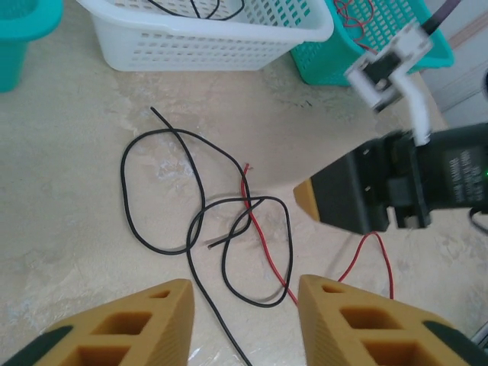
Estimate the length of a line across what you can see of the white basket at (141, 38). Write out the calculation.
Real size ≈ 23.0 cm
Edges: (97, 35), (330, 35)
Size in the image = 330 − 97 = 233 px
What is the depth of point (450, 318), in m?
0.40
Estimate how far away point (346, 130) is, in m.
0.44
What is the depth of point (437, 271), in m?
0.42
